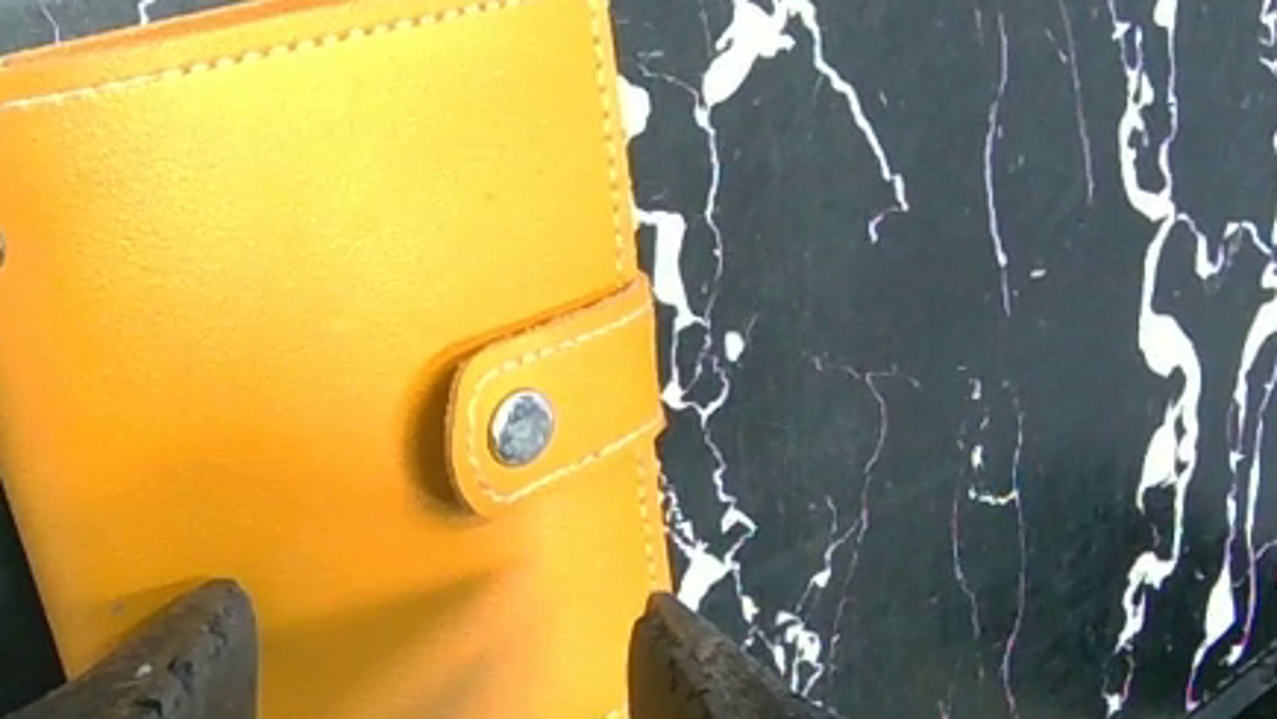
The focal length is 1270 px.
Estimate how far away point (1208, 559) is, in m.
0.31
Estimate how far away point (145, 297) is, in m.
0.13
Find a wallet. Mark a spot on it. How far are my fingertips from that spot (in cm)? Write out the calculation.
Where the fingertips would meet: at (432, 615), depth ≈ 14.9 cm
Wallet: at (271, 203), depth ≈ 13.4 cm
Ahead = object depth - fingertip depth = 13.4 - 14.9 = -1.5 cm
Right of the fingertips ≈ -1.7 cm
Down from the fingertips ≈ -4.5 cm
Straight-line distance = √(ahead² + right² + down²) = √((-1.5)² + (-1.7)² + (-4.5)²) = 5.0 cm
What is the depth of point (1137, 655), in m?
0.30
